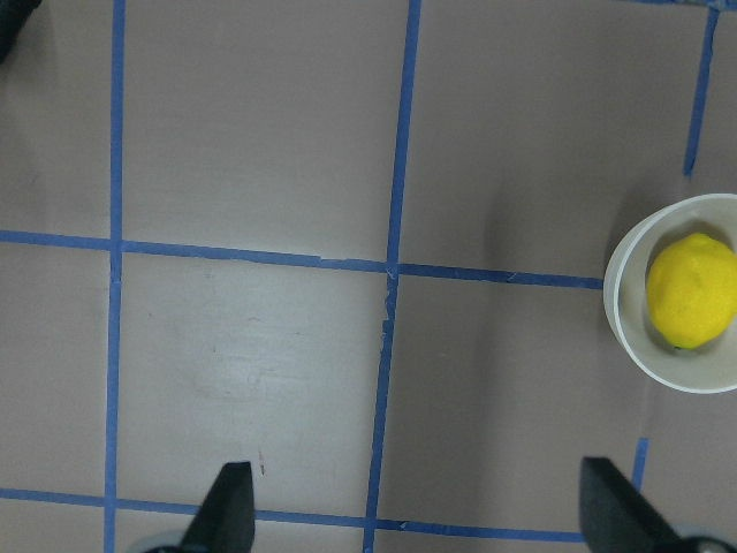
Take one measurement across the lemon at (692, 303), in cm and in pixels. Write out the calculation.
True span: about 9.0 cm
Opposite edges: (692, 234), (692, 348)
Span in pixels = 348 - 234 = 114 px
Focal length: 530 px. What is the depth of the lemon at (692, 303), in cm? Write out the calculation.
Depth = focal length * true span / span in pixels = 530 * 9.0 / 114 = 41.8 cm
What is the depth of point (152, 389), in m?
0.47
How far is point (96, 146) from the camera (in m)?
0.45
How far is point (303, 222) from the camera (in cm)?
45.4
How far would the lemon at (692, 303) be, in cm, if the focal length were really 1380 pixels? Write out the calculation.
Depth = focal length * true span / span in pixels = 1380 * 9.0 / 114 = 108.9 cm
